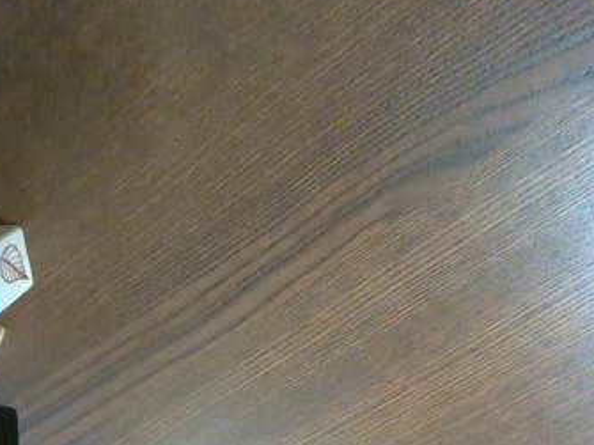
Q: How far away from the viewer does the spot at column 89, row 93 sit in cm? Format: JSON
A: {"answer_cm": 23.6}
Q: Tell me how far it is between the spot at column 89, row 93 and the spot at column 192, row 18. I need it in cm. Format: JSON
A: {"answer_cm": 5.3}
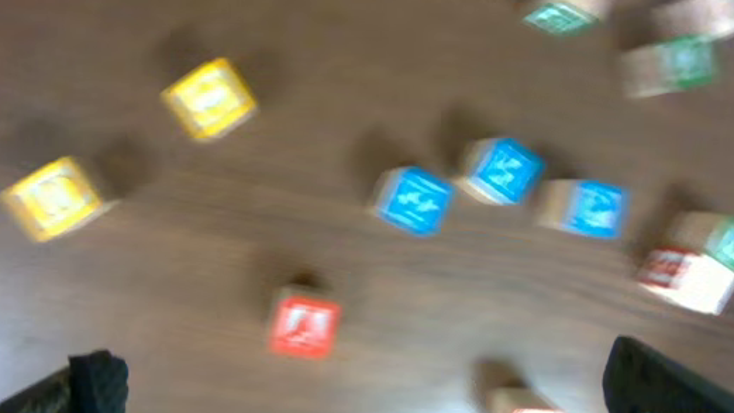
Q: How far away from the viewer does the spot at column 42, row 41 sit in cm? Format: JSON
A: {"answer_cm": 24.5}
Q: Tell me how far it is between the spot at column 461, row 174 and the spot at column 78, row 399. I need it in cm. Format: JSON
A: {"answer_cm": 24.5}
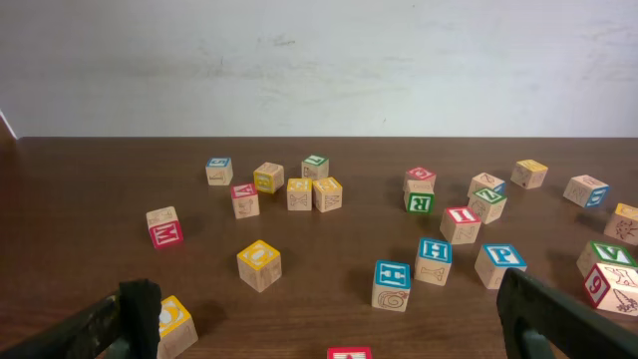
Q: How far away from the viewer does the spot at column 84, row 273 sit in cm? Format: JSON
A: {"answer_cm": 32.2}
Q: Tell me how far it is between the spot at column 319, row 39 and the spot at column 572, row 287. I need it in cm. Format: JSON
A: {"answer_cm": 47.7}
